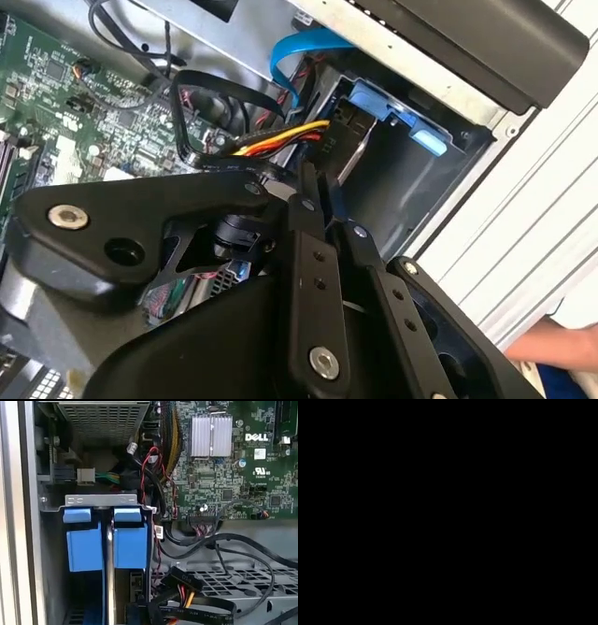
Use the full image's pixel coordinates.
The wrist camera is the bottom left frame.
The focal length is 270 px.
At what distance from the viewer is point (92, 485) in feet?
0.735

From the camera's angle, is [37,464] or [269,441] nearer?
[37,464]

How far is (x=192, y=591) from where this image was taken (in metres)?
0.171

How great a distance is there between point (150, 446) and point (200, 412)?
0.234 ft

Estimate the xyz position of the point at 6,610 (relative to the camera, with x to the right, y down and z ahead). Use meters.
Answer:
(-0.179, 0.122, 0.312)

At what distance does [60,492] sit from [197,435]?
0.176 meters

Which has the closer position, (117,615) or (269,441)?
(117,615)

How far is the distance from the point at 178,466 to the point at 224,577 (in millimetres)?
133

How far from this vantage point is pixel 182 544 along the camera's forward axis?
1.017ft

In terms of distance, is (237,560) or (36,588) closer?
(36,588)

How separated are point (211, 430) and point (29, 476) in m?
0.216

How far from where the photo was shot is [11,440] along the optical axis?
29.9 cm

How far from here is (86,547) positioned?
164 mm

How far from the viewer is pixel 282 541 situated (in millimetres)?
346

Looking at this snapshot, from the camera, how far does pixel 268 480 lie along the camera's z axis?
324mm

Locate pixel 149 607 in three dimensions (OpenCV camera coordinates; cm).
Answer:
(0.0, 5.3, 14.8)

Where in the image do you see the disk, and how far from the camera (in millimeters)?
(109, 570), 174 millimeters

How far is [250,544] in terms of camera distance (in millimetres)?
332
